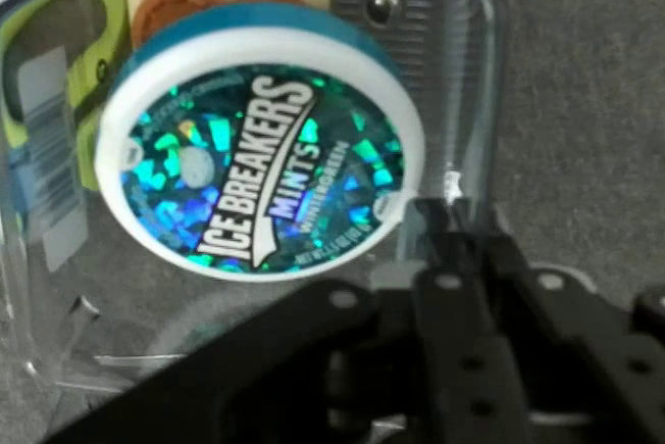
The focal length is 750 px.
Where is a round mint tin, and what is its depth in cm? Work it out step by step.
Position in the image: (260, 147)
Edge pixels: (102, 116), (421, 169)
Size in the image = √((421 - 102)² + (169 - 116)²) = 323 px
Real size ≈ 7.1 cm
Depth = focal length × real size / size in the image = 750 × 7.1 / 323 = 16.5 cm
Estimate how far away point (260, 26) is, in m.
0.151
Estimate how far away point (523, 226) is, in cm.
29.3
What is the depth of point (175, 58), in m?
0.150
